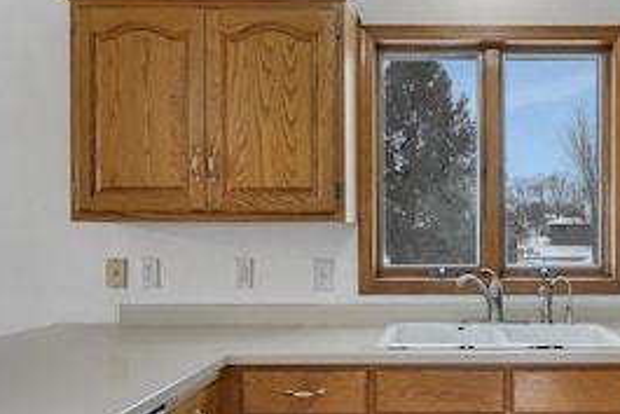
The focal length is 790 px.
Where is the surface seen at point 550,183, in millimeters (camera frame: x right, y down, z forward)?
(947, -95, 2992)

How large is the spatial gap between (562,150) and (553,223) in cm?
29

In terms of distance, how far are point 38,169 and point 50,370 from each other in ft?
4.11

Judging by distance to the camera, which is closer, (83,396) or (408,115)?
(83,396)

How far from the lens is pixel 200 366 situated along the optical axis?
2188mm

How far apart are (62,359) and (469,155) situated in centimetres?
161

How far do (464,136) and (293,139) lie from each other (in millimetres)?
741

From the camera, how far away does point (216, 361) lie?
2299 millimetres

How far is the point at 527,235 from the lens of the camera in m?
2.99

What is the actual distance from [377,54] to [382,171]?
0.45 metres

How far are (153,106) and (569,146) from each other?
153 centimetres

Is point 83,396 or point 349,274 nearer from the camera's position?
point 83,396

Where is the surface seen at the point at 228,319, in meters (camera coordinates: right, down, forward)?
(-0.29, 0.43, 3.04)

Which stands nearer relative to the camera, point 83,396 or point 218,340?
point 83,396

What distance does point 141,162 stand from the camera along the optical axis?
2.81 metres

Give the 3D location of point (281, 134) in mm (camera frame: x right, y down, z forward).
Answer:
(-80, -238, 2720)

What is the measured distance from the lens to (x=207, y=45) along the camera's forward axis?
110 inches

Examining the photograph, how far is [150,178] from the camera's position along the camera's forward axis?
2797 mm

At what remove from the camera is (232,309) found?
9.99ft

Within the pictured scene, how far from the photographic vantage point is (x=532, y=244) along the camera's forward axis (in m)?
2.99

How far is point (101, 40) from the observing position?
9.36ft
